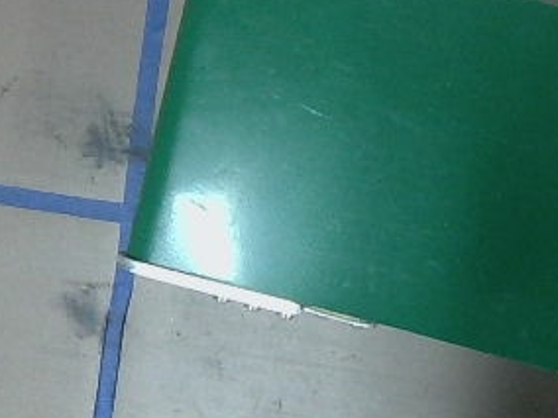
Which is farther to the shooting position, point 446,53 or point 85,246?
point 85,246

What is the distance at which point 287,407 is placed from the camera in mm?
472

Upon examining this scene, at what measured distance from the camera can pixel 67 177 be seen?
1.579ft

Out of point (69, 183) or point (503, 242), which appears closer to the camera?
point (503, 242)

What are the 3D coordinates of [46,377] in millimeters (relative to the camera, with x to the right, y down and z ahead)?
(-120, 89, 490)

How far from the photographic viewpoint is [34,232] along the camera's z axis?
48.6 cm

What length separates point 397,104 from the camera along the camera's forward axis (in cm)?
38.4

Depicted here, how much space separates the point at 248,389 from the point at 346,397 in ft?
0.168

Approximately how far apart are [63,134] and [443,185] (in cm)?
20.3

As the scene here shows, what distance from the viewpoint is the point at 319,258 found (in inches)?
15.40

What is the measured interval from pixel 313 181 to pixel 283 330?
0.109 meters

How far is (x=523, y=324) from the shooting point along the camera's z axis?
37.9 centimetres

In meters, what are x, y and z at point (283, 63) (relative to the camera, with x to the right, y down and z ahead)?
(0.003, -0.061, 0.390)

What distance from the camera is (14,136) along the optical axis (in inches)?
19.05

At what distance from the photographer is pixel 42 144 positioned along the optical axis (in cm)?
48.2

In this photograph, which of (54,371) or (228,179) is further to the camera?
(54,371)

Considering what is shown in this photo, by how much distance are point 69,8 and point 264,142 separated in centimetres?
14.5

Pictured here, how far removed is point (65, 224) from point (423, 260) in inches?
7.71

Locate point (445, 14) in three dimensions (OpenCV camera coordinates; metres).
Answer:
(0.069, -0.081, 0.380)

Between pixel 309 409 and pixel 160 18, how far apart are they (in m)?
0.211

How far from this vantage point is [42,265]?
0.487 meters
